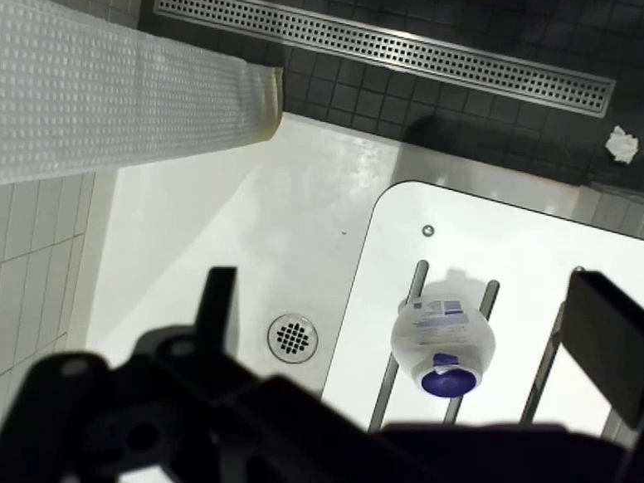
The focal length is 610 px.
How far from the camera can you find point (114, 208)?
1.341 m

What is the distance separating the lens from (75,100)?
19.09 inches

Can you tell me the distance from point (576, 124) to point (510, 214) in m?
0.566

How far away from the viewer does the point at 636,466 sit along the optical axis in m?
0.080

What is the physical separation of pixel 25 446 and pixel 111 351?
1413 mm

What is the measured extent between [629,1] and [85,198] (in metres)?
1.141

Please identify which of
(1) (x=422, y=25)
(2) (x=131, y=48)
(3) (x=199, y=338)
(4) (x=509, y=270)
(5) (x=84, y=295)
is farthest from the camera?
(5) (x=84, y=295)

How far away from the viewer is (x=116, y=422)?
10.9cm

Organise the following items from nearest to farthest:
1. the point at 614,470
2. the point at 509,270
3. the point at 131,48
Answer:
1. the point at 614,470
2. the point at 131,48
3. the point at 509,270

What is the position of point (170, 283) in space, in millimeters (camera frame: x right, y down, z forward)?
(-343, 94, 1362)

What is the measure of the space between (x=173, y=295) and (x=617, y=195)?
36.19 inches

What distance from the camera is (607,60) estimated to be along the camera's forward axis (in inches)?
46.54

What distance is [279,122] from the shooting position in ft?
4.091

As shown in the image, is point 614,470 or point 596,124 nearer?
point 614,470

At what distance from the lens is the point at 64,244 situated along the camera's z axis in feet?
4.055

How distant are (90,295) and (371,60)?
2.669 ft

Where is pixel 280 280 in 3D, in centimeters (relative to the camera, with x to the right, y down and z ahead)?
(-9.2, 8.5, 134.0)

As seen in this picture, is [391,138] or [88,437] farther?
[391,138]

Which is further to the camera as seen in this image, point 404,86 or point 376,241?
point 404,86

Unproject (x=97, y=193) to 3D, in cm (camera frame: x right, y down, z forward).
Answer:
(-48.8, -10.4, 129.7)

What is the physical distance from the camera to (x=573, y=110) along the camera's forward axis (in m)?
1.206

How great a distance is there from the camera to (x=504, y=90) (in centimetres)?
121.2

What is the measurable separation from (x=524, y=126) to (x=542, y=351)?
1.940 feet
